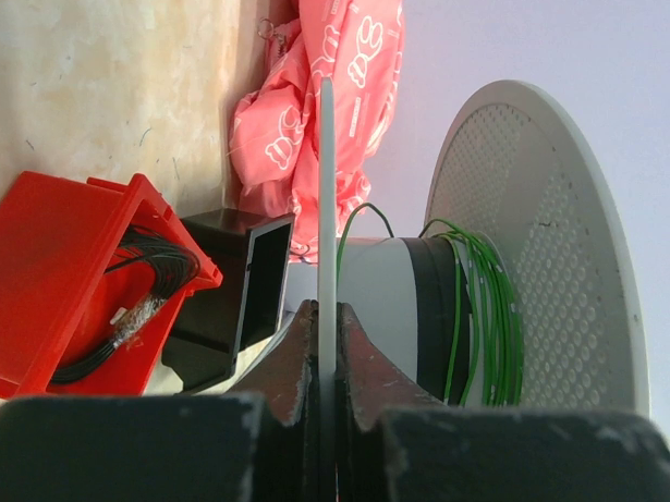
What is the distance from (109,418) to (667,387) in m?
0.99

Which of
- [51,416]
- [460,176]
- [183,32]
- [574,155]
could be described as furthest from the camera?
[183,32]

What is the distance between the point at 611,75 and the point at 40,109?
74.5 centimetres

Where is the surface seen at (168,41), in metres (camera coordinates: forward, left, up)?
(0.354, 0.127, 0.160)

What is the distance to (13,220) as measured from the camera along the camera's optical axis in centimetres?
23.9

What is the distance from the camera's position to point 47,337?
0.662ft

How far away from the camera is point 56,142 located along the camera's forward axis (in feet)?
0.90

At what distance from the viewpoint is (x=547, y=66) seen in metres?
0.71

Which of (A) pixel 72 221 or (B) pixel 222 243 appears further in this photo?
(B) pixel 222 243

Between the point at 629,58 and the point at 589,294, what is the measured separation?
2.440 ft

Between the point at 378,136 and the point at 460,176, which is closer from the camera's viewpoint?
the point at 460,176

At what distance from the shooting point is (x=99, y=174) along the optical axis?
12.40 inches

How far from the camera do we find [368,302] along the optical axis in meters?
0.17

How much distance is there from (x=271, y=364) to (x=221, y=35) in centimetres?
41.2

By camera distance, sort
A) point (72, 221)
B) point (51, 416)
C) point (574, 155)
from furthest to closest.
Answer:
point (72, 221) > point (574, 155) > point (51, 416)

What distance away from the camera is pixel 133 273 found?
0.35 m

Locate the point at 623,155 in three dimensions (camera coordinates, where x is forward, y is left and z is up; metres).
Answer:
(0.720, -0.442, 0.147)

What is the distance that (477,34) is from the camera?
0.73m

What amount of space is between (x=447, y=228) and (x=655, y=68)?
0.67m

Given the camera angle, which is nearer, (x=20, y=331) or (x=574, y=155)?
(x=574, y=155)

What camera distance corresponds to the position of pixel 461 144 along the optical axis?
0.20m

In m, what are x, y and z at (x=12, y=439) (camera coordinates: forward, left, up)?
(0.032, 0.022, -0.013)

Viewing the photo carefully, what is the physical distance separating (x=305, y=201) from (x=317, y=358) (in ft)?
1.43
